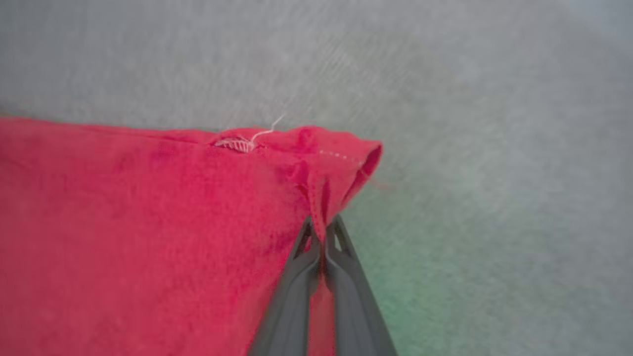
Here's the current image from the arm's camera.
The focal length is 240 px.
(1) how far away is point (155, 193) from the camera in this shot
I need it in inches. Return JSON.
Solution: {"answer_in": 5.3}
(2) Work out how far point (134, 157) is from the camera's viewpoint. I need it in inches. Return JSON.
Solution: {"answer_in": 5.4}
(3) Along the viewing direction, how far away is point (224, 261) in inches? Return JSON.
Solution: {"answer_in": 5.2}
